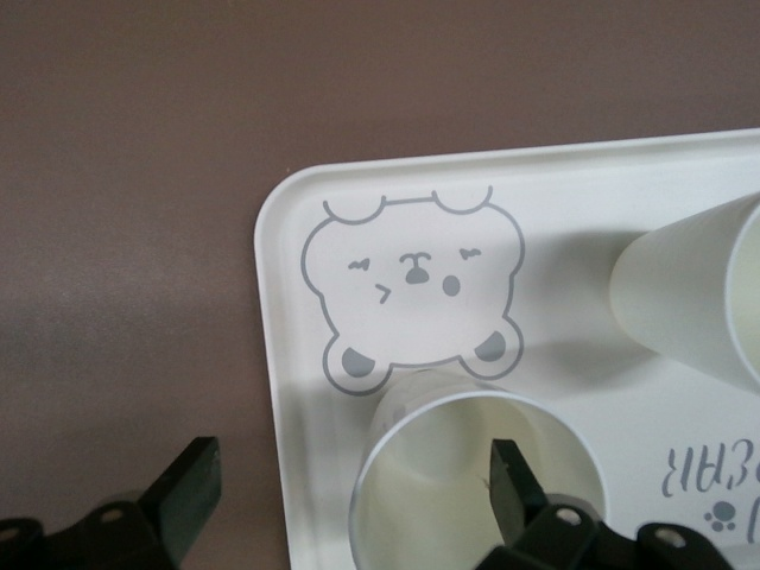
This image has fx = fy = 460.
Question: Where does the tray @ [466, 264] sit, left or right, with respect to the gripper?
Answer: right

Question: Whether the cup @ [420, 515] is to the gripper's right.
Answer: yes

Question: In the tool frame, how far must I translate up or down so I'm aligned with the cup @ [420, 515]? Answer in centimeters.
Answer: 3.8 down

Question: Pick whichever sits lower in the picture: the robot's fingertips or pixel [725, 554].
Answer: pixel [725, 554]

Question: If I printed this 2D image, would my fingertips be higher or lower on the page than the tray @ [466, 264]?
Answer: lower

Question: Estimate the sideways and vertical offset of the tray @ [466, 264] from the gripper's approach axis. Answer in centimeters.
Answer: 4.9 to the right, 7.0 up

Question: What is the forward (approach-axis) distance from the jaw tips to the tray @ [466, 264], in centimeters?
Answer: 5.7

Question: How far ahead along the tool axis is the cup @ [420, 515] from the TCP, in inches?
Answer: 1.2

